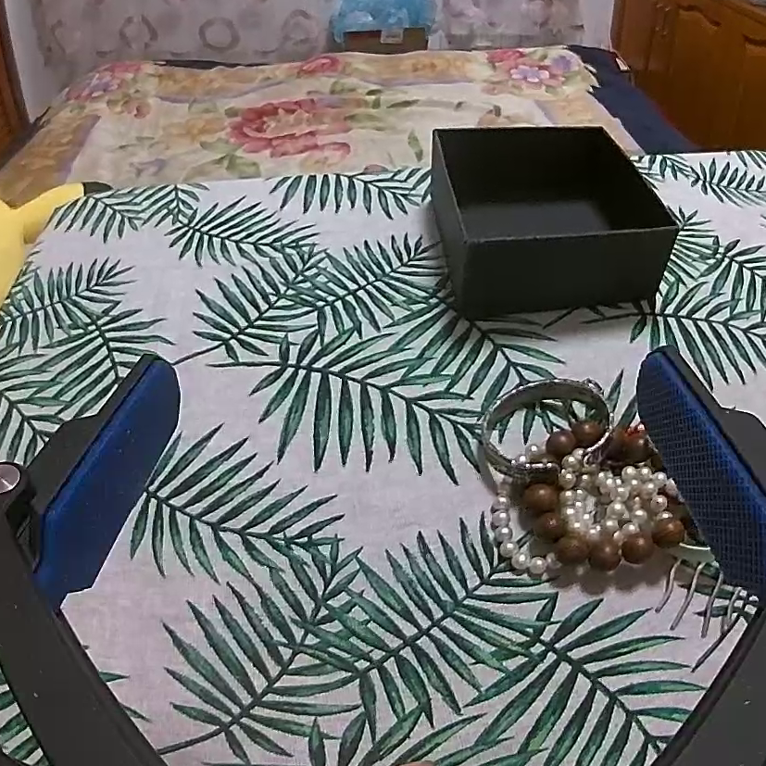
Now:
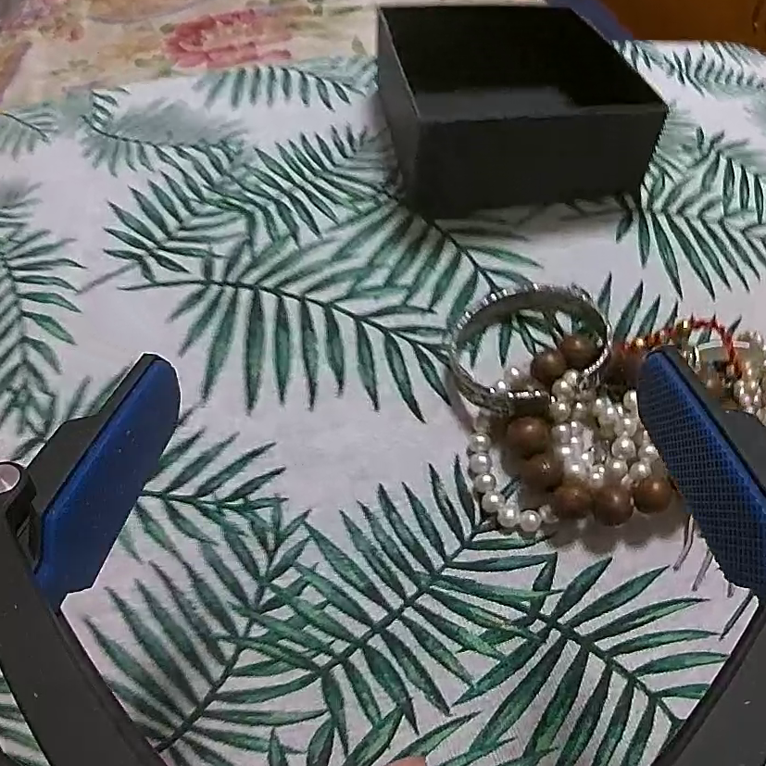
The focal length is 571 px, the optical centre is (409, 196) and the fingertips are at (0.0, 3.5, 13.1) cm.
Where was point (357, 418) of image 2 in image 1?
[404, 479]
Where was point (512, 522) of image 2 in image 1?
[523, 566]
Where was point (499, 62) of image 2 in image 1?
[538, 181]
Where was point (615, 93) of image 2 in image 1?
[636, 213]
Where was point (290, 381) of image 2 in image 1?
[351, 448]
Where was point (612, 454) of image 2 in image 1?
[607, 515]
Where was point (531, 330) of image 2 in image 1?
[550, 415]
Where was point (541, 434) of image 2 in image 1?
[551, 498]
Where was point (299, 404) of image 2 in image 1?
[357, 466]
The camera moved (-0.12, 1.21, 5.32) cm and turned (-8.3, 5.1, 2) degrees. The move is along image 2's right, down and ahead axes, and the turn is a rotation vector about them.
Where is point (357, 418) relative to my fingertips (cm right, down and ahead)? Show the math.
Same point in image 1: (404, 479)
Lens distortion: too large to triangulate
Estimated depth ≈ 19.5 cm
Right of the camera ≈ -1.9 cm
Down from the camera ≈ 8.0 cm
Offset = (right, down, depth) - fingertips = (-1.9, 8.0, 19.5) - (0.0, 3.5, 13.1) = (-1.9, 4.5, 6.4) cm
Is that point where the fingertips would close? no
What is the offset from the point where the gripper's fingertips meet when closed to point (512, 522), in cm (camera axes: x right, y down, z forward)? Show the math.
Same point in image 1: (523, 566)
Lens distortion: too large to triangulate
Estimated depth ≈ 16.3 cm
Right of the camera ≈ 3.4 cm
Down from the camera ≈ 10.7 cm
Offset = (right, down, depth) - fingertips = (3.4, 10.7, 16.3) - (0.0, 3.5, 13.1) = (3.4, 7.2, 3.2) cm
Is that point where the fingertips would close? no
